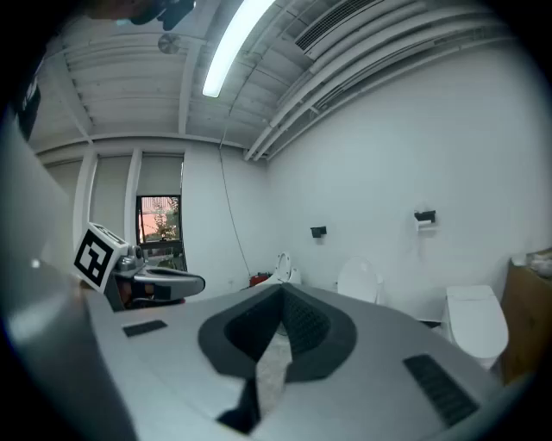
> Tell me the distance between the camera and the surface at 346,183. A rough figure will do.
Approximately 1.3 m.
> Tell me the distance between the camera and the surface at 229,270. A rough figure will do.
Approximately 2.0 m.
> Tell me the distance between the camera and the surface at 344,223. A rough figure will do.
Approximately 1.4 m.
> Tell me the distance between the camera and the surface at 210,288. A rough figure will do.
Approximately 1.7 m.
> Tell me the distance between the camera and the surface at 326,119. A rough figure will do.
Approximately 1.4 m.
